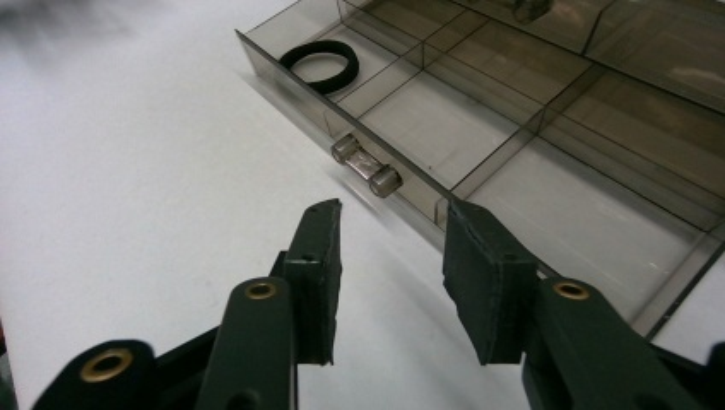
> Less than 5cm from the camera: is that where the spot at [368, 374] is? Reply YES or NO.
NO
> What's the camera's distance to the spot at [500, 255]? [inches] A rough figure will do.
Approx. 3in
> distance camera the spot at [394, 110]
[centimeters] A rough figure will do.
Approx. 19cm
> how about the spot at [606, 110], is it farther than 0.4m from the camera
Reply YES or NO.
NO
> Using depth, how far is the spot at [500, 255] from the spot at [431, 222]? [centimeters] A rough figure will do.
Approx. 9cm
